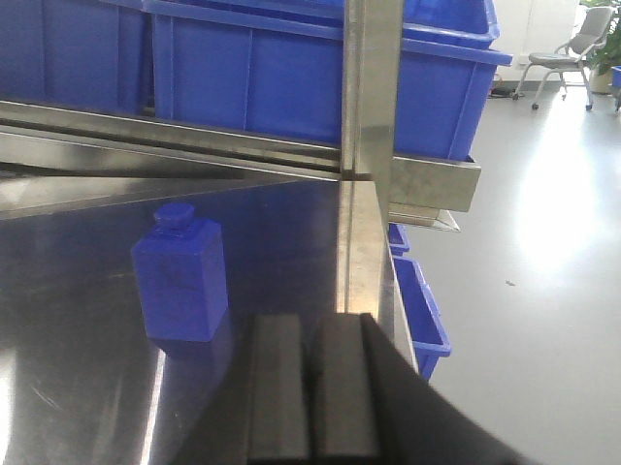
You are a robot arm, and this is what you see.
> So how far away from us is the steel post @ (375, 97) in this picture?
About 21.9 in from the camera.
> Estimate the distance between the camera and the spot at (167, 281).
Maybe 11.9 in.
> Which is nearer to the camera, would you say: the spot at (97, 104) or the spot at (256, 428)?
The spot at (256, 428), I think.
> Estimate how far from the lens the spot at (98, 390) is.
Estimated at 11.2 in.
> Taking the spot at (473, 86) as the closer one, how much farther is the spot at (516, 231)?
Roughly 55.7 in farther from the camera.
